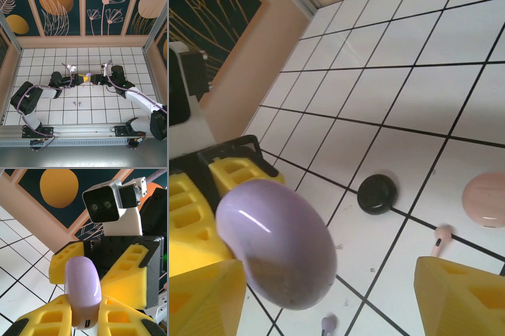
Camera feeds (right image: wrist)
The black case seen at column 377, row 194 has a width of 4.7cm.
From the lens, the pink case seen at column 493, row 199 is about 23.3cm away.
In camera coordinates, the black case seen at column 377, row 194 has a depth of 31.7cm.
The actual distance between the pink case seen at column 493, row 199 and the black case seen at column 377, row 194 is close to 11.8cm.
